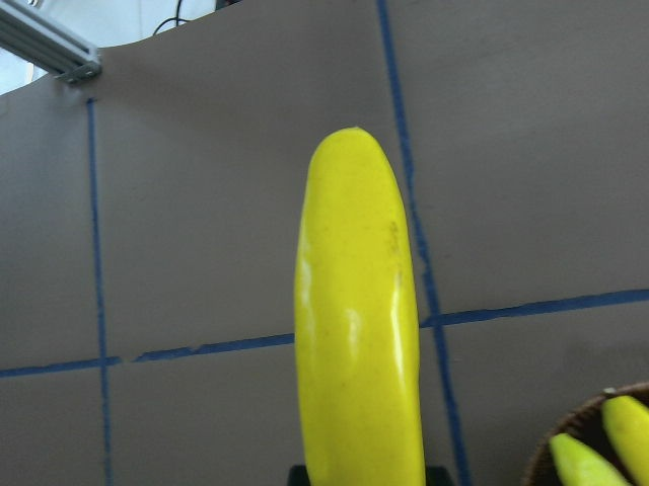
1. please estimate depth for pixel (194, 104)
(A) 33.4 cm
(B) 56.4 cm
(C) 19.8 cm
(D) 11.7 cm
(B)
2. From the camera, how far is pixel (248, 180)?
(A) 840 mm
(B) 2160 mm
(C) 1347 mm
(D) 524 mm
(D)
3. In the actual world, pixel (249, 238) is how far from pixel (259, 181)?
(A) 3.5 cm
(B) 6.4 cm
(B)
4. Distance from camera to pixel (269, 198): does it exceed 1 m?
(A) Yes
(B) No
(B)
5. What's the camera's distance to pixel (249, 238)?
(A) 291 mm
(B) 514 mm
(B)
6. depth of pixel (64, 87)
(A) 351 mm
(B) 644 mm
(B)
